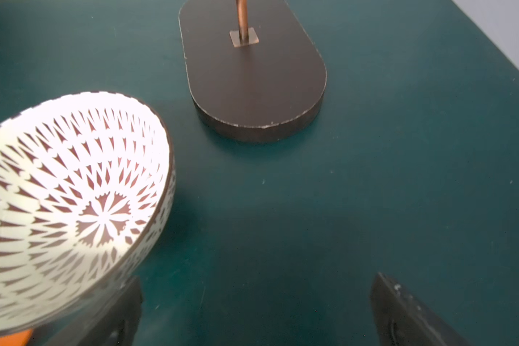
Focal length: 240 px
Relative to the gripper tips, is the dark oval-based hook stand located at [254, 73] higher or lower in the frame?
The dark oval-based hook stand located at [254, 73] is higher in the frame.
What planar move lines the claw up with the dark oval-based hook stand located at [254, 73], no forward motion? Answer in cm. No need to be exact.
The in-plane displacement between the gripper axis and the dark oval-based hook stand amounts to 0 cm right and 5 cm up.
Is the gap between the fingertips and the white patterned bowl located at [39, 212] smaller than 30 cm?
Yep
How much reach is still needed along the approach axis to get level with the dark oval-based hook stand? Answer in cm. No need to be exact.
The remaining forward travel before the fingers are even with the dark oval-based hook stand is 18 cm.
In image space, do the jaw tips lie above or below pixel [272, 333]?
The jaw tips appear above pixel [272, 333] in the camera image.
